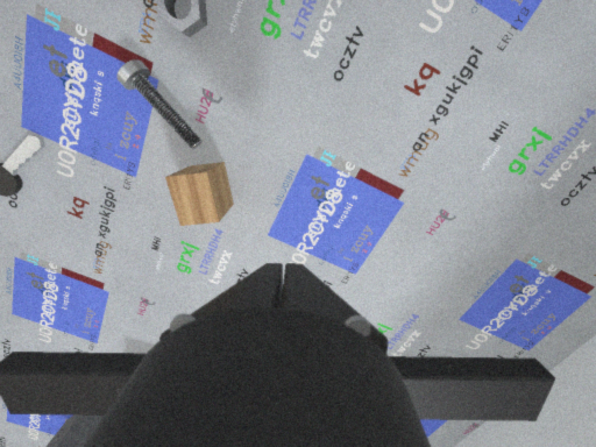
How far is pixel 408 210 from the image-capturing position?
16.5 cm

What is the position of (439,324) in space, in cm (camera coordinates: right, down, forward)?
(10.7, 7.6, 19.9)

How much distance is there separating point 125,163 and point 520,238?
253 millimetres

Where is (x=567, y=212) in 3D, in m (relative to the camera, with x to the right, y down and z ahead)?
(0.166, -0.007, 0.162)

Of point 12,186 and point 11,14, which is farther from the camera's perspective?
point 12,186

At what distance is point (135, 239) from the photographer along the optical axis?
0.589ft

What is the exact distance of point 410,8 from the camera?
12.5 cm

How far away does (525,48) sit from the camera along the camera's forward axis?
130 millimetres

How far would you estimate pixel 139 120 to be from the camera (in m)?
0.149

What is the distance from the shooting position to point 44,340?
22.1 centimetres

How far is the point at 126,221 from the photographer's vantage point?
17.5 centimetres

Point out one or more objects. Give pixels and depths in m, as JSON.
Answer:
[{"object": "nut", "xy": [190, 22], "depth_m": 0.122}, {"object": "bolt", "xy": [137, 79], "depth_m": 0.132}, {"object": "key", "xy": [16, 162], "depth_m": 0.158}, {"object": "block", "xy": [200, 193], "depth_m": 0.134}]

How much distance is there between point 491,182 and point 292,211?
0.395 feet

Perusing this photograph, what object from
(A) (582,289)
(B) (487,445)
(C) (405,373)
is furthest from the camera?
(B) (487,445)

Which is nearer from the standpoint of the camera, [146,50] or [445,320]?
[146,50]

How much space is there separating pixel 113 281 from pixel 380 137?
0.687 feet

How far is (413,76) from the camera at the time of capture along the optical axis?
136mm

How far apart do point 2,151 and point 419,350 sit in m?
0.317
